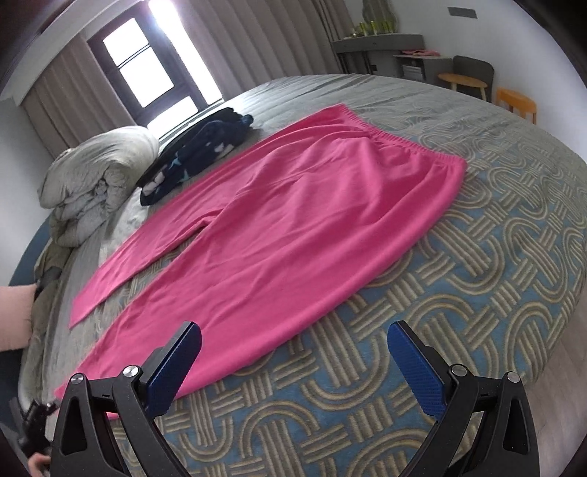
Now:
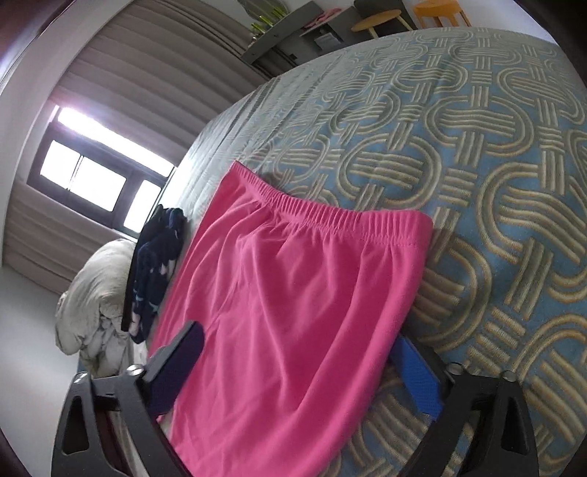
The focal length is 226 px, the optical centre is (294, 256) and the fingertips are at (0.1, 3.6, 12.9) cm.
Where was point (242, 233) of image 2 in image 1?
[342, 137]
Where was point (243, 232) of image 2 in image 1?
[342, 137]
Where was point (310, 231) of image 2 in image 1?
[404, 148]
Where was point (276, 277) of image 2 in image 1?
[379, 156]
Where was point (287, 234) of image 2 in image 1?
[384, 146]
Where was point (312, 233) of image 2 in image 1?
[405, 148]
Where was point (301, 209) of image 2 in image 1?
[397, 139]
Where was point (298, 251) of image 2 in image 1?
[396, 151]
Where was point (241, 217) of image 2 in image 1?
[344, 130]
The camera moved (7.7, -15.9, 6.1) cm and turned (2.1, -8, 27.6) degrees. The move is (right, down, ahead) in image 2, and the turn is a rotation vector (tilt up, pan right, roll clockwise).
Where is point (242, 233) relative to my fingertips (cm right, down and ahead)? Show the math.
In image 1: (342, 137)
Lens distortion: too large to triangulate
Depth by eye ≈ 22.7 cm
Right of the camera = (x − centre x) × depth ÷ focal length = (242 − 294) × 22.7 ÷ 226 = -5.2 cm
Down from the camera = (y − centre y) × depth ÷ focal length = (233 − 256) × 22.7 ÷ 226 = -2.3 cm
From the fingertips = (right, down, depth) − fingertips = (-5.2, -2.3, 22.7) − (0.1, 3.6, 12.9) = (-5.3, -5.9, 9.8) cm
Between the fingers? no
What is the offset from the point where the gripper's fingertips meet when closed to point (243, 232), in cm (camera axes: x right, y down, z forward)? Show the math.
In image 1: (342, 137)
Lens distortion: too large to triangulate
Depth by eye ≈ 22.6 cm
Right of the camera = (x − centre x) × depth ÷ focal length = (243 − 294) × 22.6 ÷ 226 = -5.1 cm
Down from the camera = (y − centre y) × depth ÷ focal length = (232 − 256) × 22.6 ÷ 226 = -2.4 cm
From the fingertips = (right, down, depth) − fingertips = (-5.1, -2.4, 22.6) − (0.1, 3.6, 12.9) = (-5.2, -6.0, 9.7) cm
Between the fingers? no
